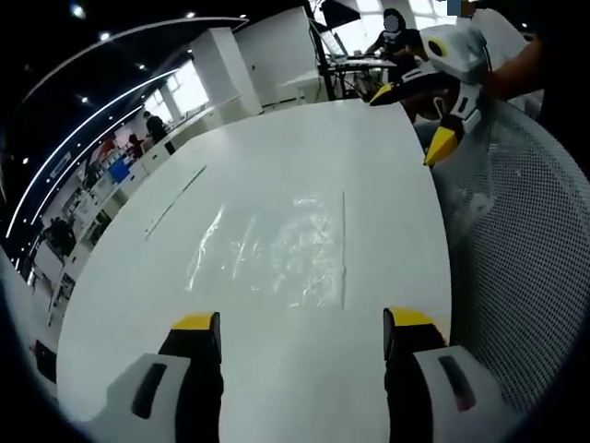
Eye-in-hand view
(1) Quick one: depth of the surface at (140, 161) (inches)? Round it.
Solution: 61
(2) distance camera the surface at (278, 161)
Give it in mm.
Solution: 411
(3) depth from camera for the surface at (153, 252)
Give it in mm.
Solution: 326
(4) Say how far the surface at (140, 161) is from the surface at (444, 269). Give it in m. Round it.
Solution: 2.49
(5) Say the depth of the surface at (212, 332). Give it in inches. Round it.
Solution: 3
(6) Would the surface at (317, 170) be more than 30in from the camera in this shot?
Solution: No.
